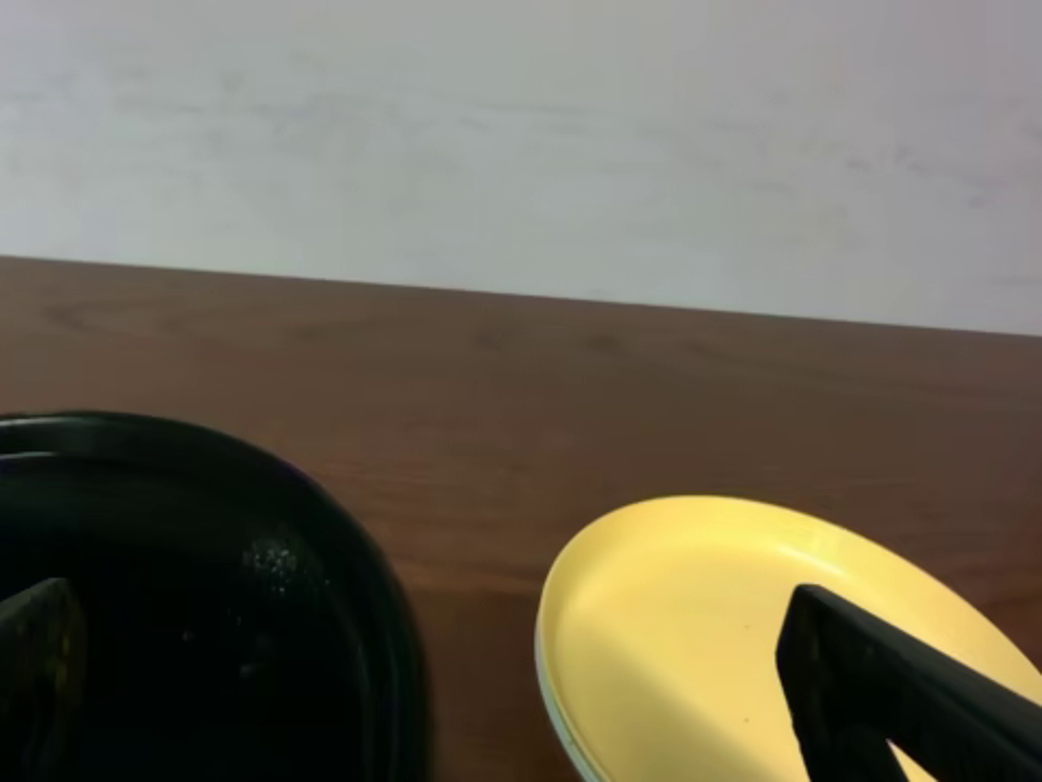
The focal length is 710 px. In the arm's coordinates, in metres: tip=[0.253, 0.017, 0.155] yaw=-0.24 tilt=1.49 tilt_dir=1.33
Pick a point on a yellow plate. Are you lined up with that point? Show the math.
Yellow plate: pixel (678, 574)
Spot straight below the gripper: below the image
Gap right in the image ≈ 0.118 m
Gap up in the image ≈ 0.176 m
Image right, in the arm's axes = (cos(yaw), sin(yaw)) = (cos(-0.24), sin(-0.24)) = (0.971, -0.238)
Image up, in the arm's axes = (-sin(yaw), cos(yaw)) = (0.238, 0.971)
Move = gap right * image right + gap up * image up = 0.118 * (0.971, -0.238) + 0.176 * (0.238, 0.971) = (0.156, 0.143) m
Target = tip + move = (0.253, 0.017) + (0.156, 0.143) = (0.409, 0.160) m
Distance to move = sqrt(0.156^2 + 0.143^2) = 0.212 m
Lined up (within 0.02 m)? 0.212 >= 0.02, so no
